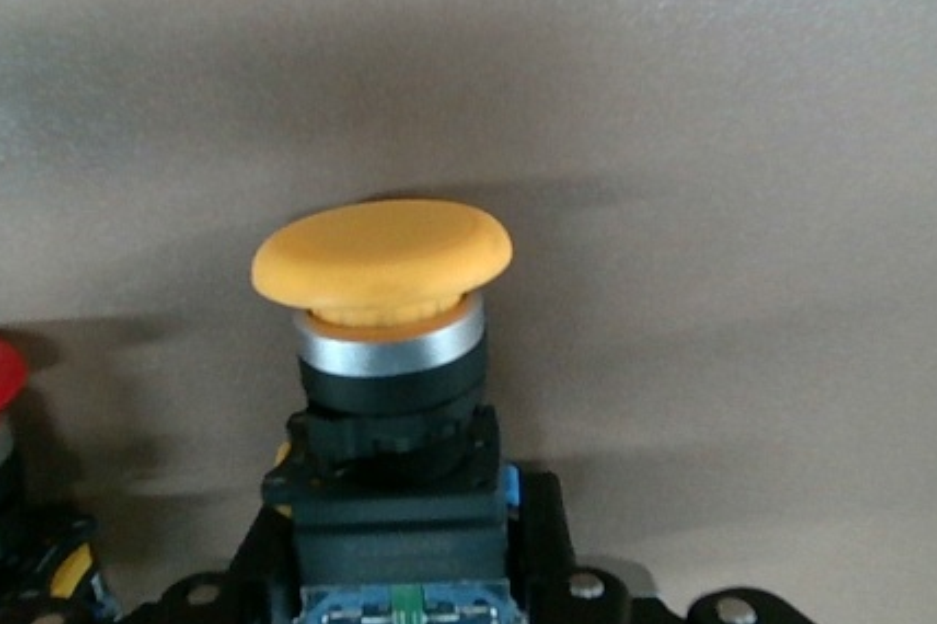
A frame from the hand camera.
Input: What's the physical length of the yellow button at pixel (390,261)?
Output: 4.2 cm
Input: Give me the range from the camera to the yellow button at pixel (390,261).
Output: 13.2 cm
